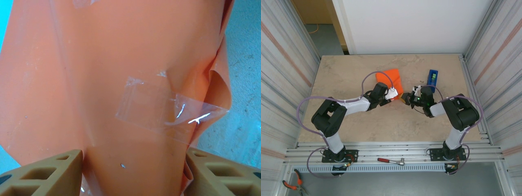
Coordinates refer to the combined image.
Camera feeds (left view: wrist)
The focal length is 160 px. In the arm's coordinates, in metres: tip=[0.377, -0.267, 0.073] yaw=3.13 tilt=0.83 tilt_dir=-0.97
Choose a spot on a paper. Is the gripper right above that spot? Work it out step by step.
Paper: at (101, 61)
Where the gripper would land: (129, 155)
Offset right in the picture ≈ -0.006 m
Offset up in the picture ≈ 0.051 m
Picture right, in the arm's axes = (cos(yaw), sin(yaw)) = (cos(3.13), sin(3.13)) = (-1.000, 0.012)
Picture up, in the arm's axes = (-sin(yaw), cos(yaw)) = (-0.012, -1.000)
Move = offset right · picture right + offset up · picture up = -0.006 · (-1.000, 0.012) + 0.051 · (-0.012, -1.000) = (0.005, -0.051) m
Goal = tip + move = (0.377, -0.267) + (0.005, -0.051) = (0.382, -0.318) m
Length of the move = √(0.005² + (-0.051)²) = 0.051 m
Lined up (within 0.02 m)? 0.051 ≥ 0.02, so no
